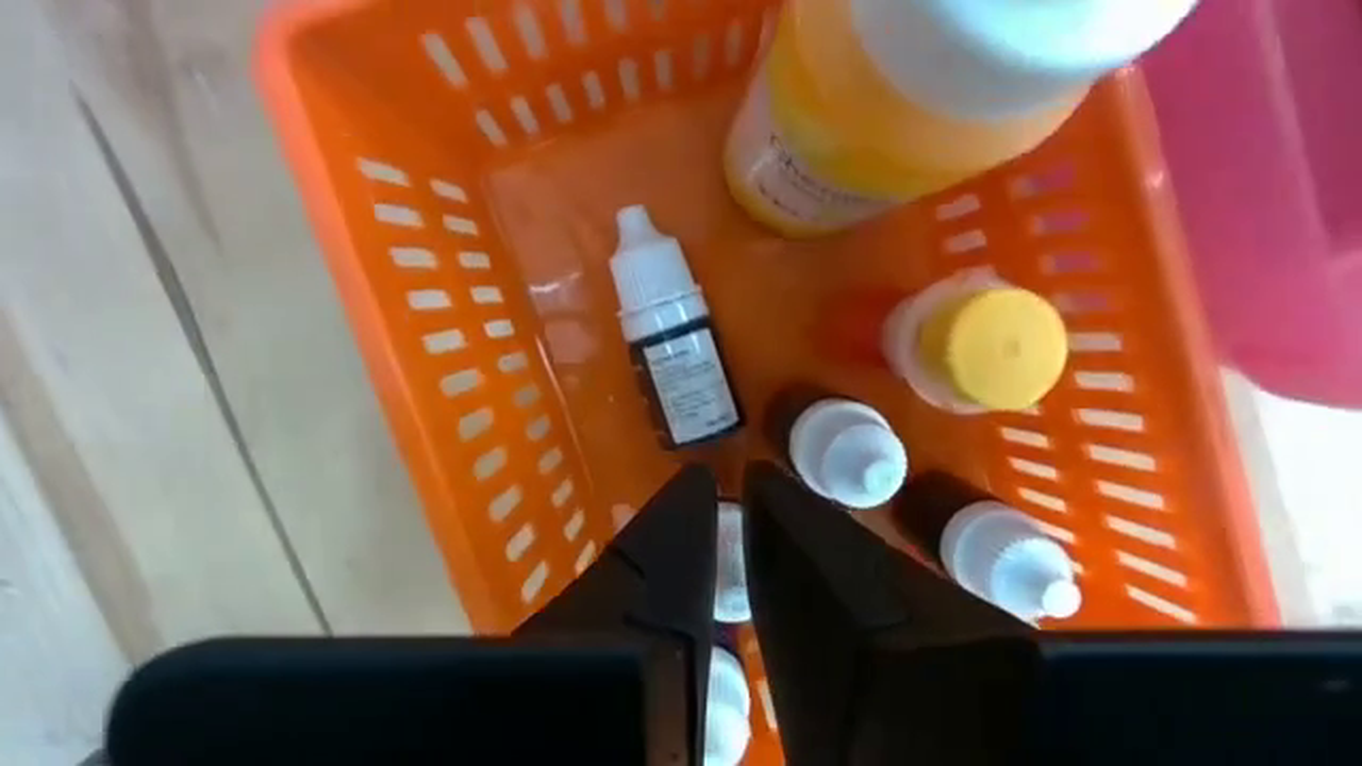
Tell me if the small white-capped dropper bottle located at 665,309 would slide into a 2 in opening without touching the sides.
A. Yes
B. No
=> A.
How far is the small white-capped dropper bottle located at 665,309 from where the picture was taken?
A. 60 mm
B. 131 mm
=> B.
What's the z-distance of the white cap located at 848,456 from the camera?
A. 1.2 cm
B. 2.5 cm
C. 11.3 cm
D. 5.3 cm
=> C.
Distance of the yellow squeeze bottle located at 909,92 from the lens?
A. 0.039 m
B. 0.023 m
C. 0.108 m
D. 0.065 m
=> D.
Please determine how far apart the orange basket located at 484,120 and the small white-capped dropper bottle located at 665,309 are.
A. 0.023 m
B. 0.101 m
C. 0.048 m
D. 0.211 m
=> C.
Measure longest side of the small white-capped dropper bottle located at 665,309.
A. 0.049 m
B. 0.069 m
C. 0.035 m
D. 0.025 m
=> A.
